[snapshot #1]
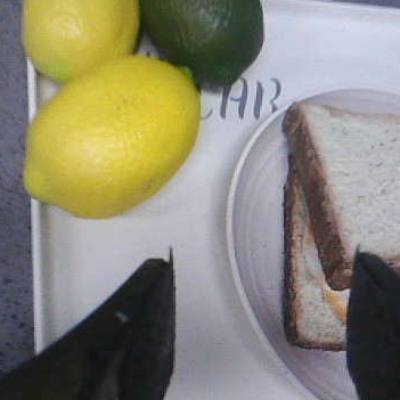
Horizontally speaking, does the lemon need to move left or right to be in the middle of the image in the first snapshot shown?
Right
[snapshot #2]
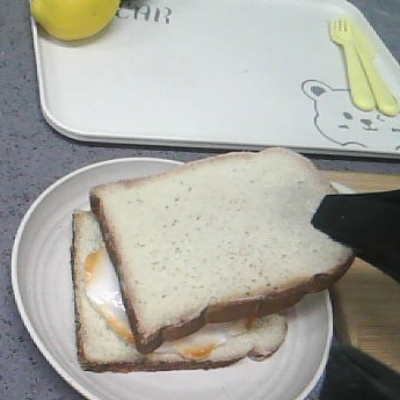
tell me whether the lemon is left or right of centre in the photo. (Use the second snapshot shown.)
Left
